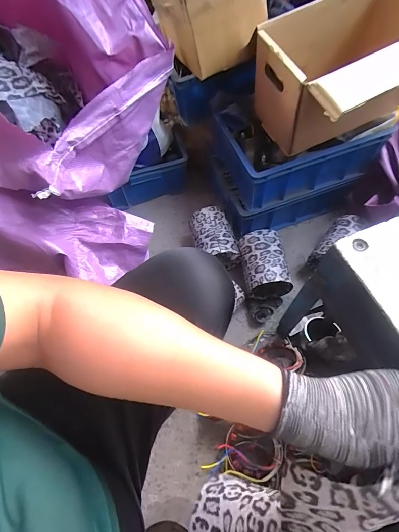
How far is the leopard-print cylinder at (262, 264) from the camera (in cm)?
83.6
